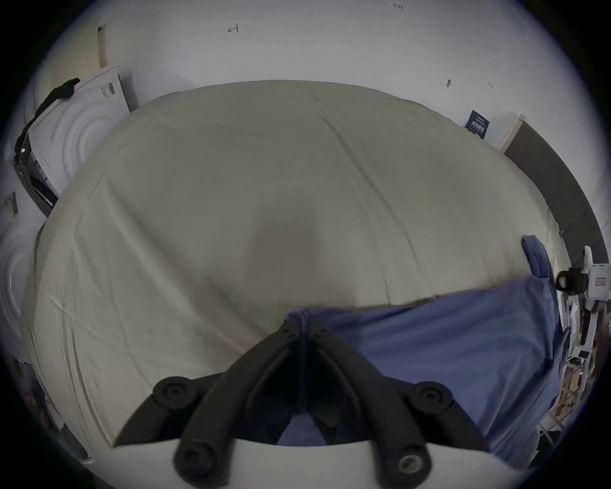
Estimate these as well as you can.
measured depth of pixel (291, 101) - 31.1 cm.
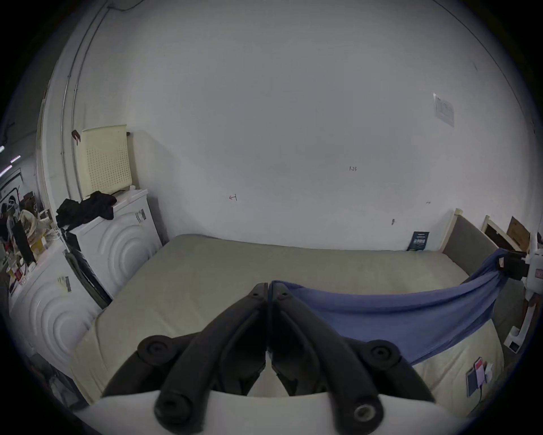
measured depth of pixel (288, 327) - 7.0 cm.
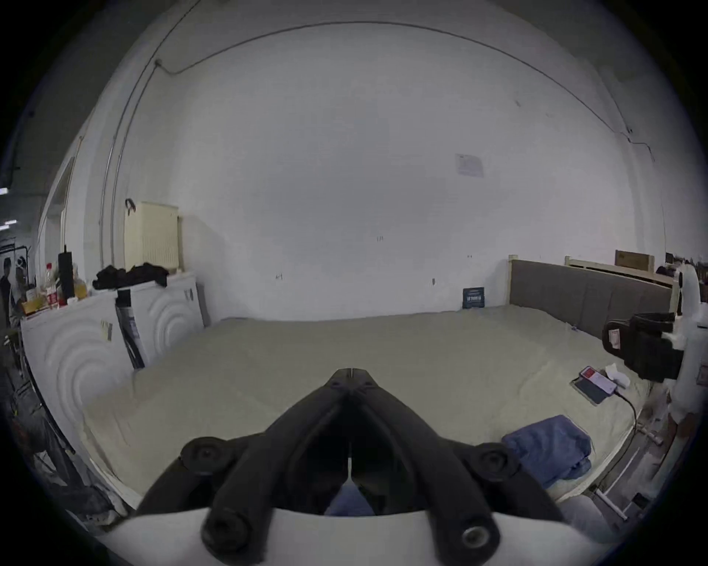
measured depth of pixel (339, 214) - 122.1 cm.
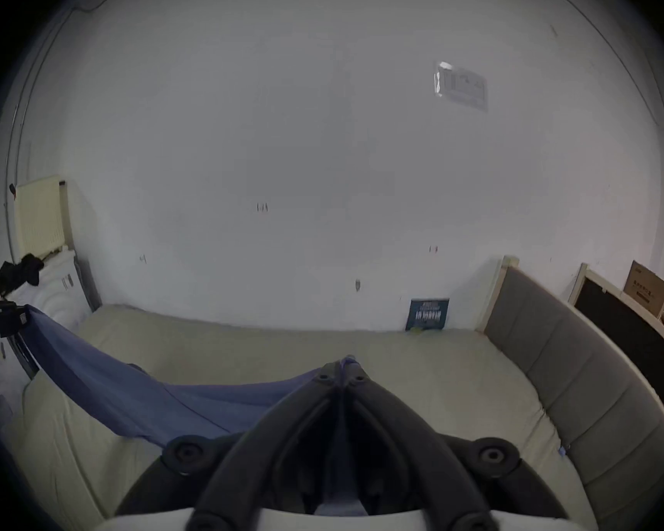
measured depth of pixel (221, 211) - 70.1 cm.
